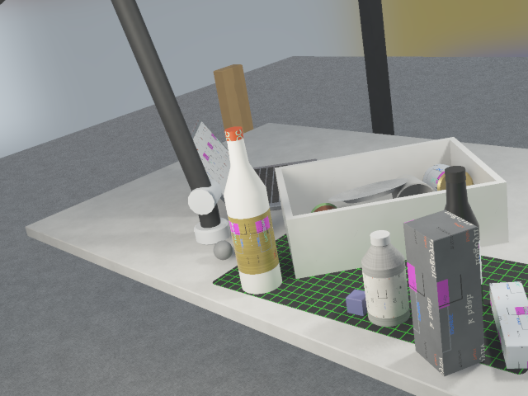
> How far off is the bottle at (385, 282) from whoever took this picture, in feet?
3.4 ft
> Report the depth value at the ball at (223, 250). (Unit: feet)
4.5 ft
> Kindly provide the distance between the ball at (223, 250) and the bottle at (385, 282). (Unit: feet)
1.4 ft
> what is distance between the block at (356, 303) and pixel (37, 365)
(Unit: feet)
5.5 ft
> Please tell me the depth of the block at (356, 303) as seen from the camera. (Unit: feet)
3.6 ft
